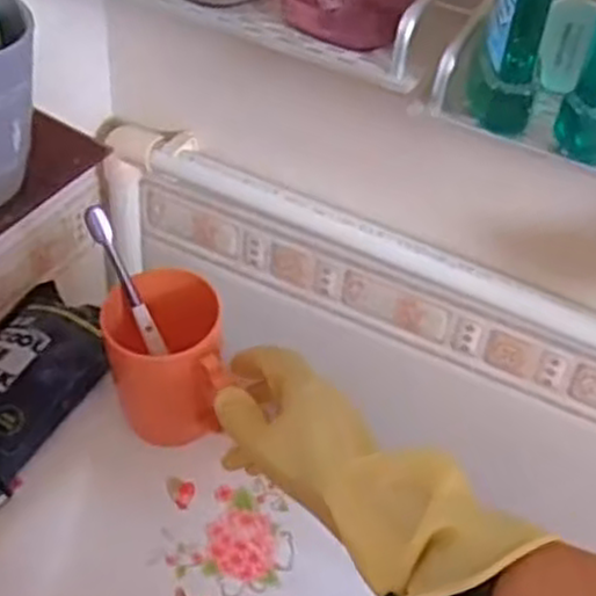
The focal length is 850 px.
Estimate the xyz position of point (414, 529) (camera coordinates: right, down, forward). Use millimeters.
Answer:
(59, 116, 438)

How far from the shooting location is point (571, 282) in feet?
1.954

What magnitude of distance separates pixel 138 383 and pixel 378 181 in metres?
0.230

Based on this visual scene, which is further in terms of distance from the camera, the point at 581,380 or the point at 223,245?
the point at 223,245

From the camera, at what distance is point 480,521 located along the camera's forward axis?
42.1cm

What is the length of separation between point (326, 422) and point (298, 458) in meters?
0.026

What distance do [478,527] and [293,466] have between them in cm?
11.3

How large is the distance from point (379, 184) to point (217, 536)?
281 millimetres

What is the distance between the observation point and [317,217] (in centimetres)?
65.7

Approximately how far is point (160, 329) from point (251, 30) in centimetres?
23.4

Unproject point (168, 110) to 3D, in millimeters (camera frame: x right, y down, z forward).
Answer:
(-107, -155, 698)

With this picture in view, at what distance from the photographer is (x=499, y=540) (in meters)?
0.417

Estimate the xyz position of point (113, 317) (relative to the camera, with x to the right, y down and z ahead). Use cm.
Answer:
(-13.1, 1.3, 61.3)

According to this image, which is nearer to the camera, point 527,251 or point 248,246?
point 527,251

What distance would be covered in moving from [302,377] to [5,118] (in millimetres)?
228

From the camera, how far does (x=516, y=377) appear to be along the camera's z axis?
70.0cm

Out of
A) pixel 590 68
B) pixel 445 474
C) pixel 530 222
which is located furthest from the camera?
pixel 530 222

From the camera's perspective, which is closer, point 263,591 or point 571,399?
point 263,591

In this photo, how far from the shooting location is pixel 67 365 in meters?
0.661

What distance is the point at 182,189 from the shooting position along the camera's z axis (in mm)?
739

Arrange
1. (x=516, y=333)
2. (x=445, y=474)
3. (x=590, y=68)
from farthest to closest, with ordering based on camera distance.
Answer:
(x=516, y=333) → (x=445, y=474) → (x=590, y=68)

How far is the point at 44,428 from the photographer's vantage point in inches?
25.00

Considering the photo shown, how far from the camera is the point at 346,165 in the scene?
64.6cm
